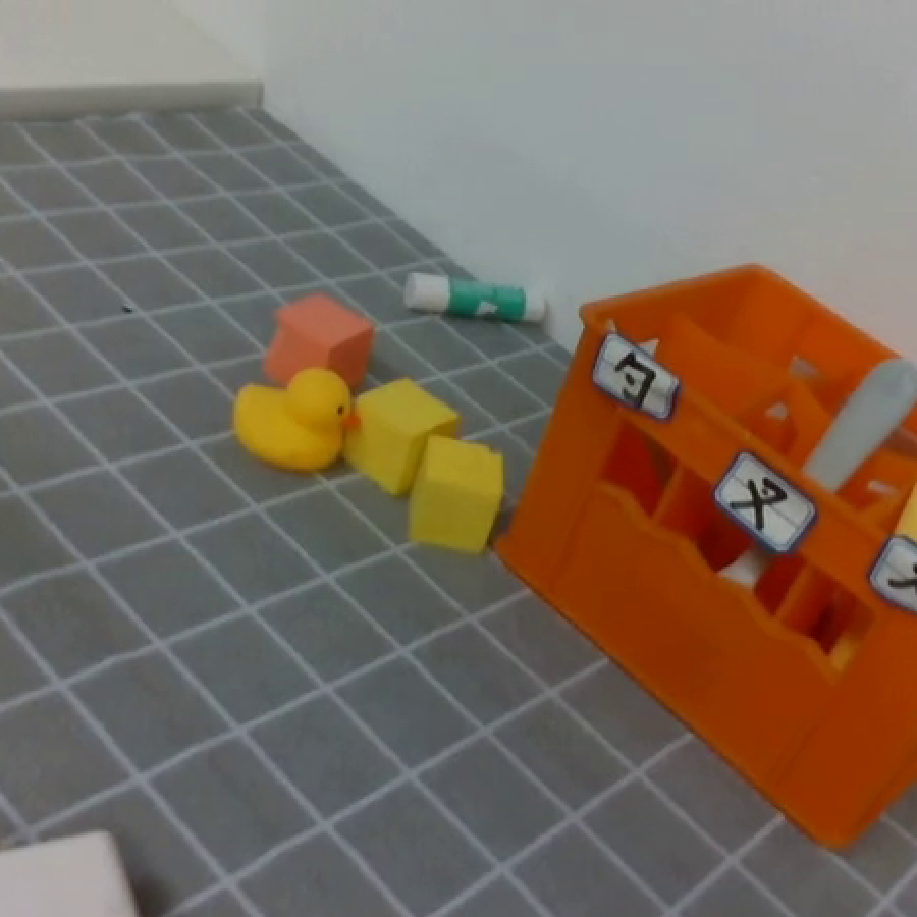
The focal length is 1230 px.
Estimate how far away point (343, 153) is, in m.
0.800
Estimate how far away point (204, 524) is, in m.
0.494
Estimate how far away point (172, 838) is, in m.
0.381
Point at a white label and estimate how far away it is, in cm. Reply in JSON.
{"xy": [909, 575], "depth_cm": 41.4}
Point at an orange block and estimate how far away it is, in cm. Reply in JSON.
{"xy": [320, 335], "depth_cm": 57.6}
